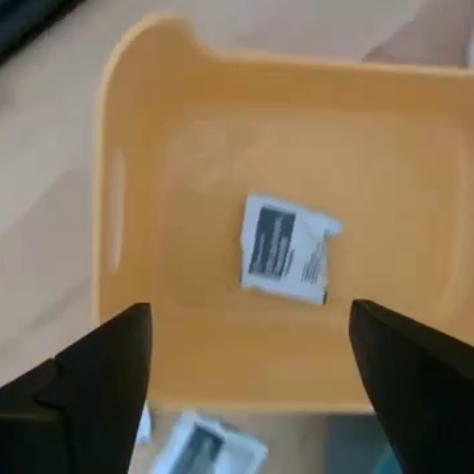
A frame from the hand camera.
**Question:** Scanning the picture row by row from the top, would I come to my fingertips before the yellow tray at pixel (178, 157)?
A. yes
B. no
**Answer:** B

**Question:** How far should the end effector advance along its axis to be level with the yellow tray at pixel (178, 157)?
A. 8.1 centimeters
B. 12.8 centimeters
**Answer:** B

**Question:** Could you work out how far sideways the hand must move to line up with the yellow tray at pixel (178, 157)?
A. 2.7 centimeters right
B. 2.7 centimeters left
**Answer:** B

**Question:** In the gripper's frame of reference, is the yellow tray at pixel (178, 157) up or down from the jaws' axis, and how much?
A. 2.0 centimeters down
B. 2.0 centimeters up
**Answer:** B

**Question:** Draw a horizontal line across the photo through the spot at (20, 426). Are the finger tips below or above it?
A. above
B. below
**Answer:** A

